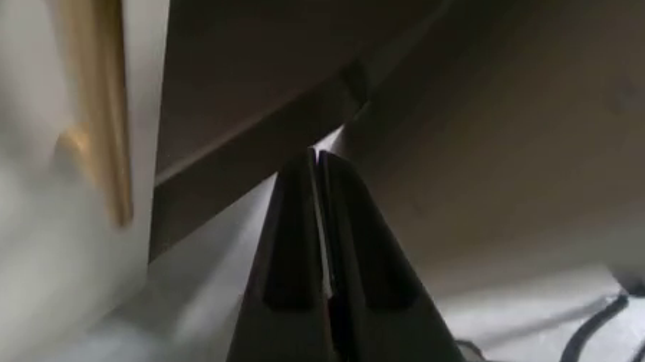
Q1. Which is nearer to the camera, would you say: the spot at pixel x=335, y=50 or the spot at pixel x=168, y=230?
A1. The spot at pixel x=335, y=50

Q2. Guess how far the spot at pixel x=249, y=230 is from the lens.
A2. 0.751 meters

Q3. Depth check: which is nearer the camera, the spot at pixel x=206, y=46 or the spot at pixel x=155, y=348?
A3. The spot at pixel x=206, y=46

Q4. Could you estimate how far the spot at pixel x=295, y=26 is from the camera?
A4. 0.423 meters

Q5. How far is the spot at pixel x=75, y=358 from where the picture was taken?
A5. 0.588 meters

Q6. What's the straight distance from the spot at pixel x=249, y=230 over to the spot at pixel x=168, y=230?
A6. 0.184 meters

